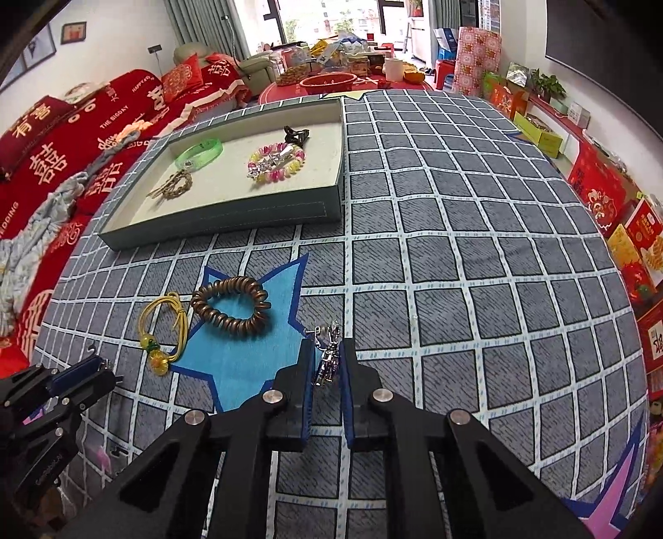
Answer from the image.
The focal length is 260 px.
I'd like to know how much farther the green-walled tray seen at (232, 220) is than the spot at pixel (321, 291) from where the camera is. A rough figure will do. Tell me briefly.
Around 0.03 m, I think.
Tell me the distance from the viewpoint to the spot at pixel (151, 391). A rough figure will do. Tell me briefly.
The camera is 0.14 m from the spot at pixel (151, 391).
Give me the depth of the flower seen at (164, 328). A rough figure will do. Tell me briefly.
Close to 0.17 m.
